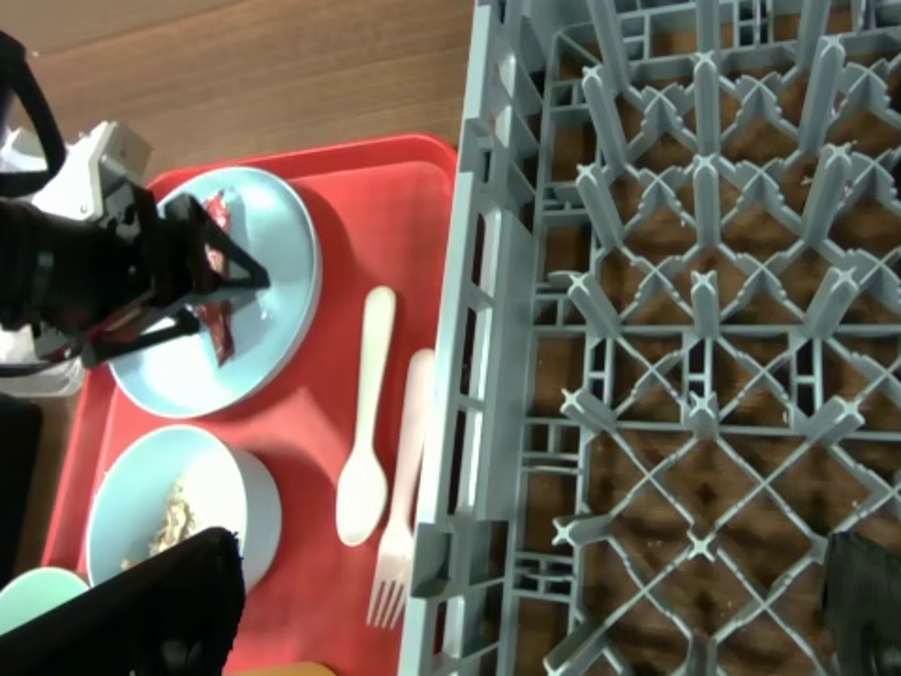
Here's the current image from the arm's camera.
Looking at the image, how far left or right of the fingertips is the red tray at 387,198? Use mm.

Left: 101 mm

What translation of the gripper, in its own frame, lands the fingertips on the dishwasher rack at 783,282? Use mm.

Right: 132 mm, down: 36 mm, forward: 233 mm

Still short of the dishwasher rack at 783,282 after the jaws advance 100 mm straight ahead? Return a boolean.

True

